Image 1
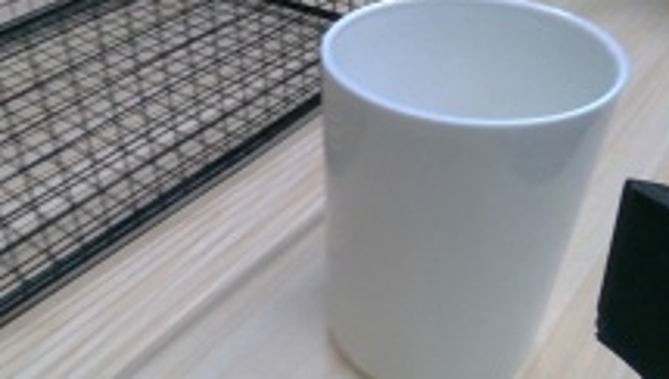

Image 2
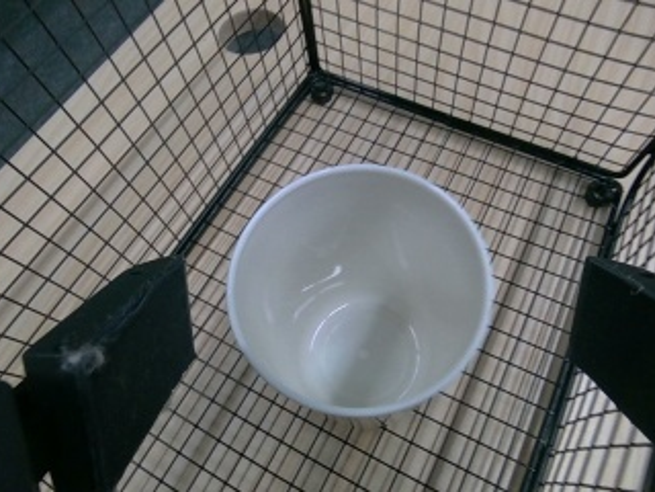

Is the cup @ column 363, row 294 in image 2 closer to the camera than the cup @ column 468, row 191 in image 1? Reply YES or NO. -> NO
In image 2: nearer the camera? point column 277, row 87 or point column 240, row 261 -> point column 240, row 261
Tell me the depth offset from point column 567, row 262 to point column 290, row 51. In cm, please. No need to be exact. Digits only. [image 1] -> 13
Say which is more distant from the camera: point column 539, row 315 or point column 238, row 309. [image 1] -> point column 238, row 309
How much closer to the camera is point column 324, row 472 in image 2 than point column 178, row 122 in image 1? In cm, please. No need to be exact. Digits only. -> 13
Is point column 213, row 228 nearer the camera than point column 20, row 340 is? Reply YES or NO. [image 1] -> NO
